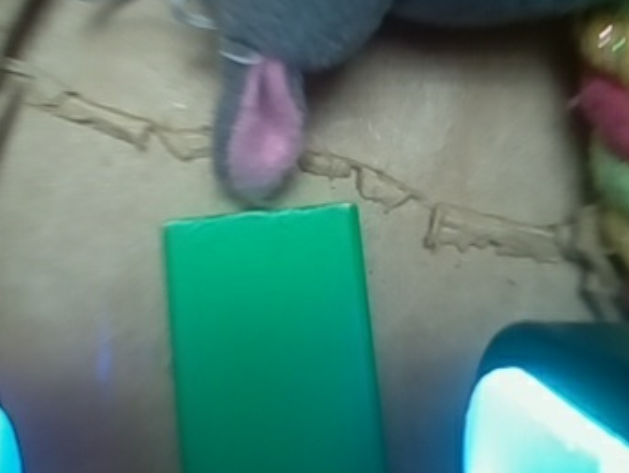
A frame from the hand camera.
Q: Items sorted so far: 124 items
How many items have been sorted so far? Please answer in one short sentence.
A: So far, 124 items have been sorted.
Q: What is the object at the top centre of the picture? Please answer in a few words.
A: A grey plush toy
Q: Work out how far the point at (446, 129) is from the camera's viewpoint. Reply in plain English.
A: In camera coordinates, the point at (446, 129) has a depth of 10.4 cm.
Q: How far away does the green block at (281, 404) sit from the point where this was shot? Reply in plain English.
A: The image puts the green block at (281, 404) at a depth of 8.9 cm.
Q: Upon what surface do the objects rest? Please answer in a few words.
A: On a beige interlocking mat
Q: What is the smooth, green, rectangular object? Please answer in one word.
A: Block
